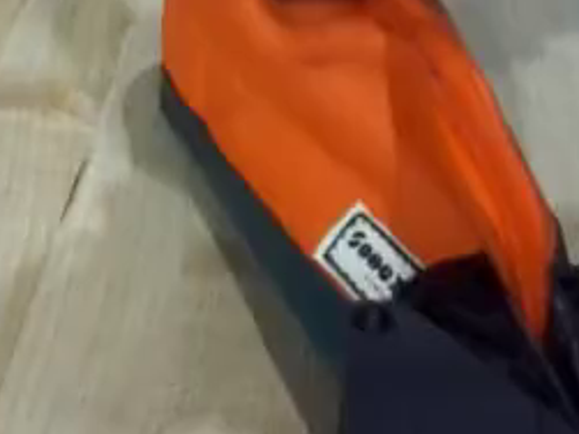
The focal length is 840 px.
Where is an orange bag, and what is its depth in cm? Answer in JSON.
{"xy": [333, 88], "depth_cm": 21.8}
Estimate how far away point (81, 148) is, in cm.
32.4
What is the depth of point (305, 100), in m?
0.221
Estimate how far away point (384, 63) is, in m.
0.215
